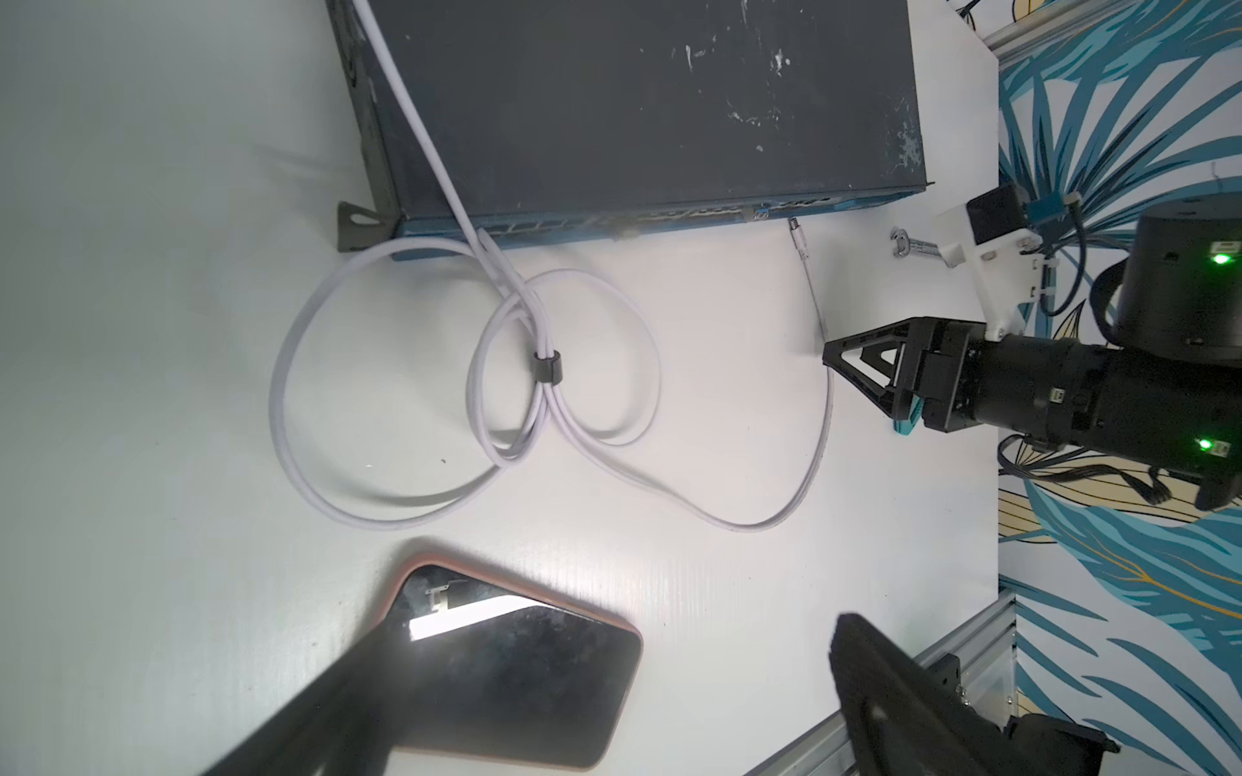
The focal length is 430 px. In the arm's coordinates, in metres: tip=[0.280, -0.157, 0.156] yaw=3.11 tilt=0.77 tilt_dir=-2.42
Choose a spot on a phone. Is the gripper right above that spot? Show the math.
Phone: at (485, 669)
Where the gripper would land: (455, 505)
Offset right in the picture ≈ 0.013 m
Offset up in the picture ≈ -0.077 m
Picture right, in the arm's axes = (cos(yaw), sin(yaw)) = (cos(3.11), sin(3.11)) = (-1.000, 0.032)
Picture up, in the arm's axes = (-sin(yaw), cos(yaw)) = (-0.032, -1.000)
Move = offset right · picture right + offset up · picture up = 0.013 · (-1.000, 0.032) + (-0.077) · (-0.032, -1.000) = (-0.011, 0.077) m
New position = tip + move = (0.280, -0.157) + (-0.011, 0.077) = (0.269, -0.080) m
Distance to move = √((-0.011)² + 0.077²) = 0.078 m
Lined up (within 0.02 m)? 0.078 ≥ 0.02, so no
